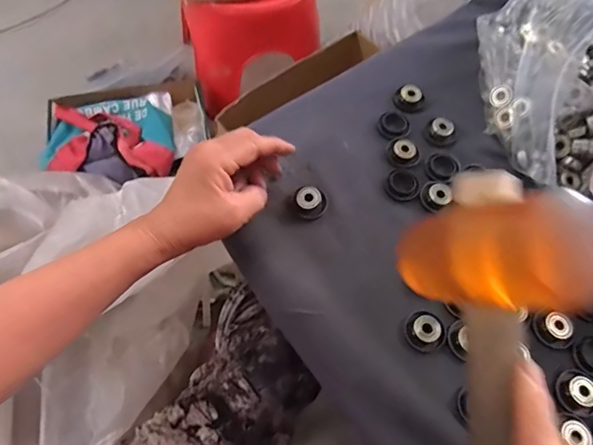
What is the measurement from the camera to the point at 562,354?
0.384 m

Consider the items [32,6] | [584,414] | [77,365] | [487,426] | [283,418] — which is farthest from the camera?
[32,6]

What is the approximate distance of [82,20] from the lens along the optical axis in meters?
1.238

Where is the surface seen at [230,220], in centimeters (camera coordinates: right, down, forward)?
(-5.2, -0.1, 37.2)

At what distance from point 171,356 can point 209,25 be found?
24.68 inches

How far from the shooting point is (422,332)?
14.98 inches

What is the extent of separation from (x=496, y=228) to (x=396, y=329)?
0.592ft

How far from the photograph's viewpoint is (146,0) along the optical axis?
124.4 centimetres

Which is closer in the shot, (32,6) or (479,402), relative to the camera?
(479,402)

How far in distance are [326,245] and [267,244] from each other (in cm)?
5.2

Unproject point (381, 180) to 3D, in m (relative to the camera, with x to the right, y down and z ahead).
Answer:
(0.080, -0.039, 0.448)

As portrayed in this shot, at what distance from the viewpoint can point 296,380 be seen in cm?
45.5

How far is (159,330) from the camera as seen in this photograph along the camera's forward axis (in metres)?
0.645

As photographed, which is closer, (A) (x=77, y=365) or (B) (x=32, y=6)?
(A) (x=77, y=365)

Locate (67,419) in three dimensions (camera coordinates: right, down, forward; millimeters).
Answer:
(-330, 285, 684)

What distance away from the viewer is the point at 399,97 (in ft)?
1.634

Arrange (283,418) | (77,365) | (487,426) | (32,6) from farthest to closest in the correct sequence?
(32,6)
(77,365)
(283,418)
(487,426)

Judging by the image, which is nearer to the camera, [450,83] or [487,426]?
[487,426]

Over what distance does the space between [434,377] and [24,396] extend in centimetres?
61.2

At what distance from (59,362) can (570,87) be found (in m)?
0.723

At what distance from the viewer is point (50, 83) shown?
1.159 m

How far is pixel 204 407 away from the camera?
439 millimetres

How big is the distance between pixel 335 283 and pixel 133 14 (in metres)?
1.124
